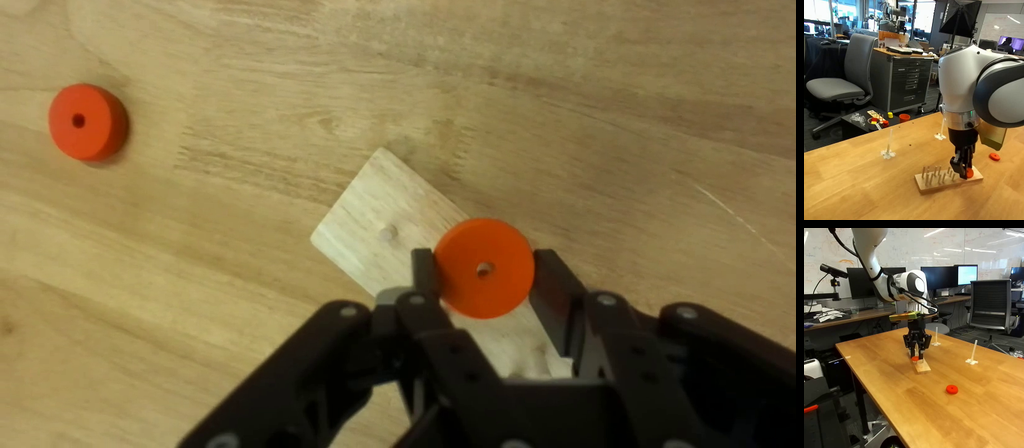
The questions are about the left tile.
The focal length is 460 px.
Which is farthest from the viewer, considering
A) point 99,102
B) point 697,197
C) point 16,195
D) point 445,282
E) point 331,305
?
point 16,195

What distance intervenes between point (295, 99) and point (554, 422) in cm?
17.9

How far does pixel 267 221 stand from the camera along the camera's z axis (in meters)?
0.220

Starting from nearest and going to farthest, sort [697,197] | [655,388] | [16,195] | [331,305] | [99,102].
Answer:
[655,388] → [331,305] → [697,197] → [99,102] → [16,195]

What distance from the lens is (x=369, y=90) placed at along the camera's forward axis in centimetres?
20.8

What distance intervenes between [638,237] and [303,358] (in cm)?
15.5

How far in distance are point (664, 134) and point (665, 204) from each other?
29 millimetres

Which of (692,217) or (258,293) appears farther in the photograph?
(258,293)

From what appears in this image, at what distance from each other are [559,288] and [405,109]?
4.24 inches

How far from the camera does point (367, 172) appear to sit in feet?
0.661

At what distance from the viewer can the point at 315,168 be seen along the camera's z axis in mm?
214

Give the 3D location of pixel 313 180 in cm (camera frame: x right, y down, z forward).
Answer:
(-4.1, -2.2, 21.5)

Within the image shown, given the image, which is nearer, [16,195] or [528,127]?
[528,127]

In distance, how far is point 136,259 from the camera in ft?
0.763

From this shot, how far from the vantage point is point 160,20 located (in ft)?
0.729

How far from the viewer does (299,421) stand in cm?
8.5

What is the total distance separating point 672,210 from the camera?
18.9 cm

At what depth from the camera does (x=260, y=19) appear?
0.702ft

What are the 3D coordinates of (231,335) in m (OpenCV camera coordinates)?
(-0.084, 0.054, 0.226)

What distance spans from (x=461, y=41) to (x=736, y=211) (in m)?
0.133

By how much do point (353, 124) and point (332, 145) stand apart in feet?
0.046

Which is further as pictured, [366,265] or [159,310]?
[159,310]

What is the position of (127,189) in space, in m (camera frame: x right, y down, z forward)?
(-0.138, -0.019, 0.231)
